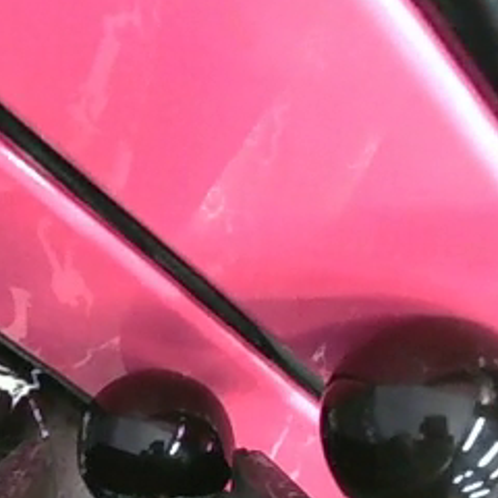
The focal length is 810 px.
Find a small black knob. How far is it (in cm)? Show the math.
Position in the image: (154, 432)
Edges: (79, 448), (231, 448)
Size in the image = 231 - 79 = 152 px
Real size ≈ 2.7 cm
Distance = focal length × real size / size in the image = 810 × 2.7 / 152 = 14.4 cm
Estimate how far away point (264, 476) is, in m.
0.129
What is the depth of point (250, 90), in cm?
8.3
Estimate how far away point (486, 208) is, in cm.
8.6
